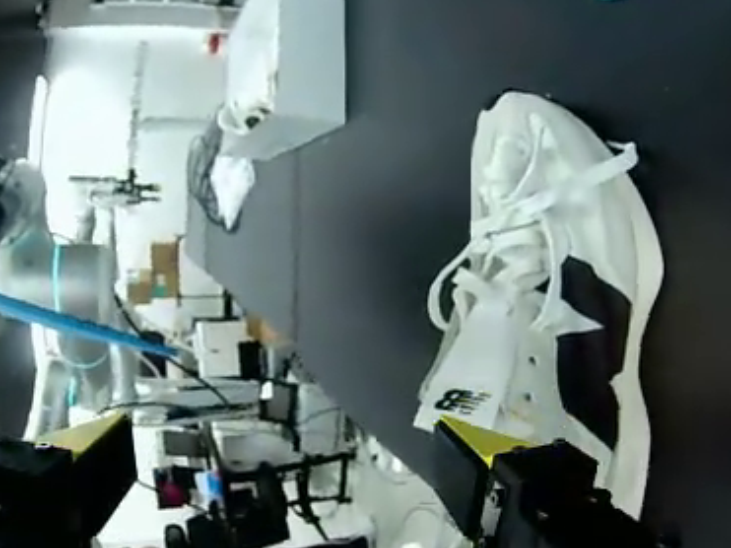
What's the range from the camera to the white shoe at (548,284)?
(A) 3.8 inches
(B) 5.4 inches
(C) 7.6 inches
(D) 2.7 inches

C

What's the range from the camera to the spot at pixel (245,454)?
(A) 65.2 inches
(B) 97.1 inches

B

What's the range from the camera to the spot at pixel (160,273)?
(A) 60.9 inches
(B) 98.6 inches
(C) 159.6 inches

C

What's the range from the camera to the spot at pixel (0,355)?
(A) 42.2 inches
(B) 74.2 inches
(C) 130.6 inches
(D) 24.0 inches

C

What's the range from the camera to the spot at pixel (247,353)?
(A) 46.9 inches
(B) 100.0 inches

B

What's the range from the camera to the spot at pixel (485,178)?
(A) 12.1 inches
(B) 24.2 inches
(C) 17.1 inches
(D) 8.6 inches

D

